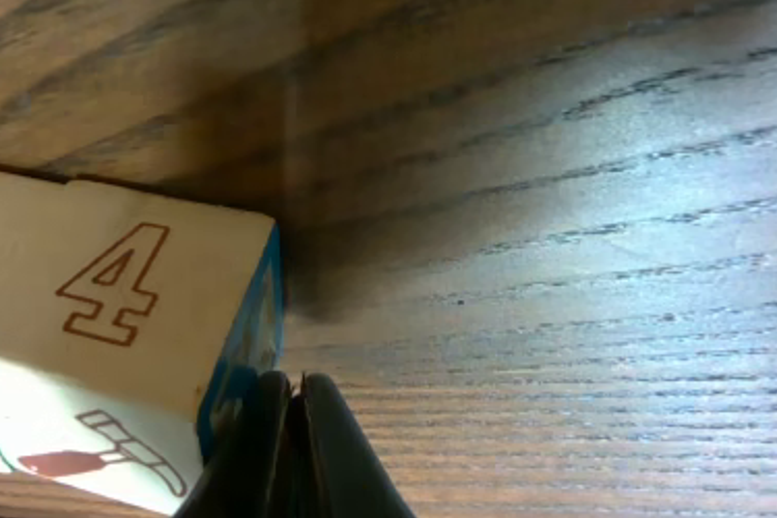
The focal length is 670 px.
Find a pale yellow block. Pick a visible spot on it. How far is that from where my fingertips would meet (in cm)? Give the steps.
Where the fingertips would meet: pixel (289, 410), depth: about 9.5 cm
Pale yellow block: pixel (81, 351), depth: about 7.6 cm
Ahead = object depth - fingertip depth = 7.6 - 9.5 = -1.9 cm
Right of the fingertips: about -2.4 cm
Down from the fingertips: about -1.3 cm
Straight-line distance = sqrt(ahead^2 + right^2 + down^2) = sqrt((-1.9)^2 + (-2.4)^2 + (-1.3)^2) = 3.3 cm
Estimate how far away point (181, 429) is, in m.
0.072
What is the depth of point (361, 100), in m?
0.073
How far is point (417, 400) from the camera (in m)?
0.112
